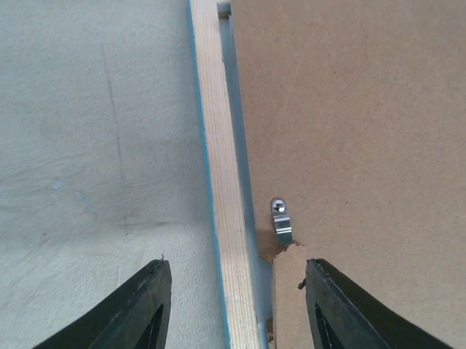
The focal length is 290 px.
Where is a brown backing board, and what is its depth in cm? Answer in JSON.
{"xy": [353, 83], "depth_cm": 18.2}
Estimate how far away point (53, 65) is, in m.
0.152
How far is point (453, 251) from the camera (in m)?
0.175
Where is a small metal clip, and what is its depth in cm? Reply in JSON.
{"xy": [282, 221], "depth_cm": 16.0}
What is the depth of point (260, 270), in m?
0.155
